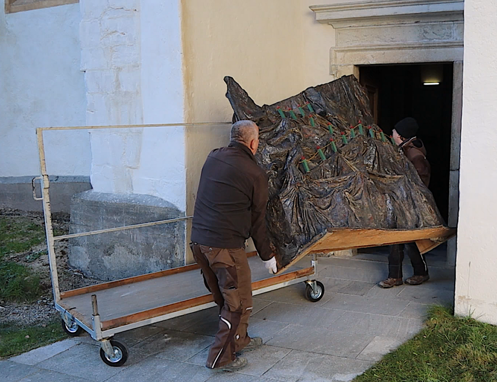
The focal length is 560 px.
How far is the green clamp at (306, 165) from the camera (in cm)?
453.1
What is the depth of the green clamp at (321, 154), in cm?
467.6
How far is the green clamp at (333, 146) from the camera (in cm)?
471.5
